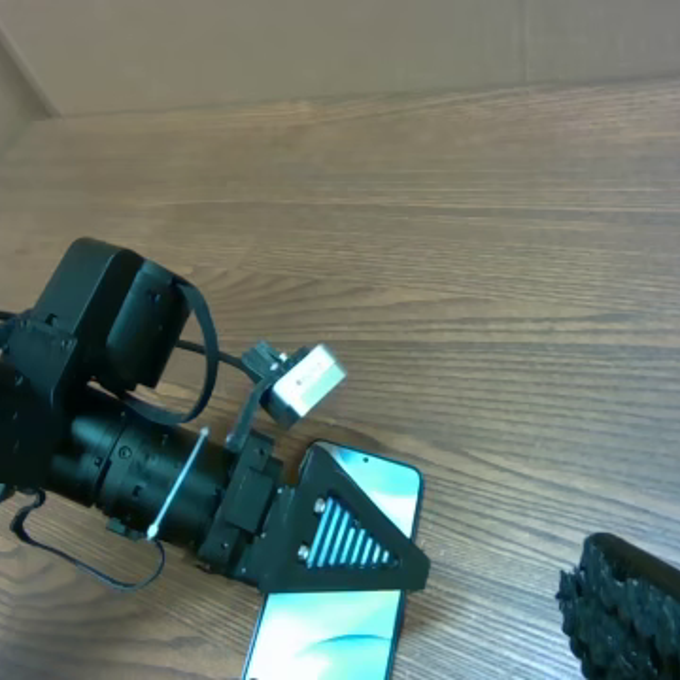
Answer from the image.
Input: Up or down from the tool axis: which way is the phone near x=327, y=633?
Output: down
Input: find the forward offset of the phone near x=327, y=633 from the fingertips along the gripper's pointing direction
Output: 17.1 cm
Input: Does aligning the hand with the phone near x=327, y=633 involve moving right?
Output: yes
